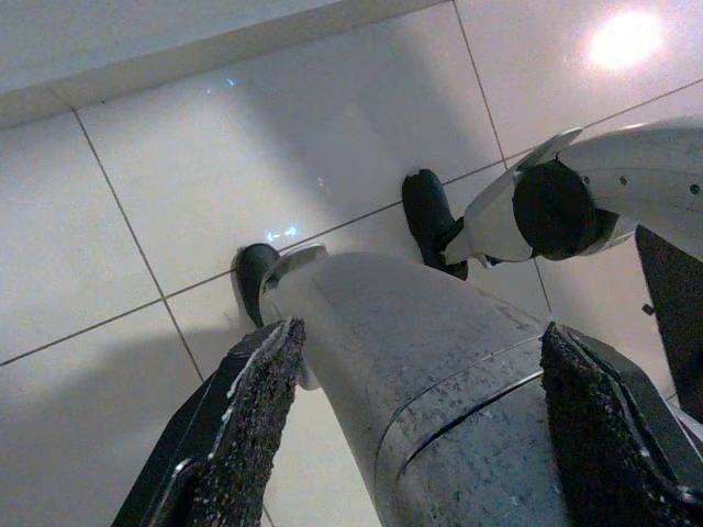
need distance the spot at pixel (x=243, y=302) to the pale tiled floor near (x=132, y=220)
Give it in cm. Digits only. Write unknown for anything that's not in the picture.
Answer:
17.6
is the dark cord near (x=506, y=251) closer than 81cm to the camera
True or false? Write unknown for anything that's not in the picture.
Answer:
unknown
